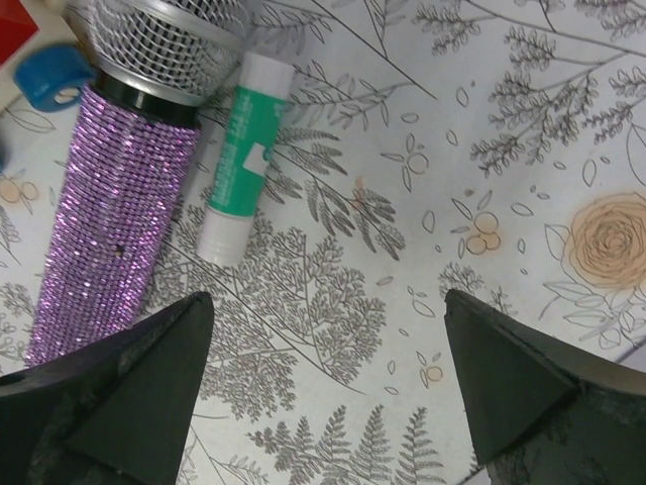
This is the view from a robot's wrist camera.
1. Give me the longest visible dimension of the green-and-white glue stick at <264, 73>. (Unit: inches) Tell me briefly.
From one end to the other, the green-and-white glue stick at <264, 73> is roughly 3.2 inches.
